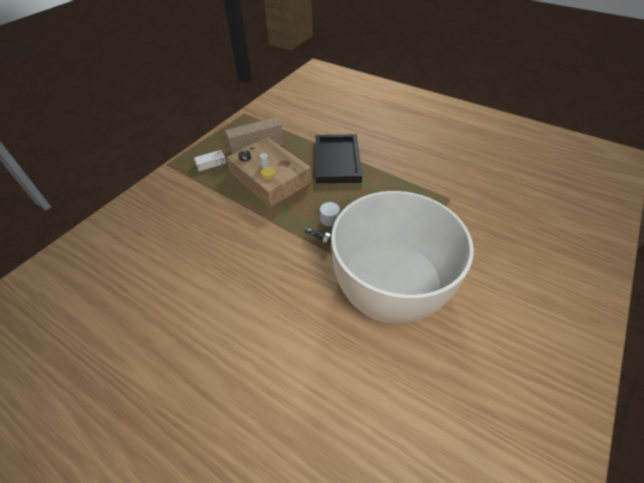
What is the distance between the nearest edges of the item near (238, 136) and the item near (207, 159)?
1.7 centimetres
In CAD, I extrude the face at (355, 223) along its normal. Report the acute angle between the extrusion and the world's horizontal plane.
7°
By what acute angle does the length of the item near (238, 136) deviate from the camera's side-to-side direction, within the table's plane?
25°
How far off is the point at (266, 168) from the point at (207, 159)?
14.3 centimetres
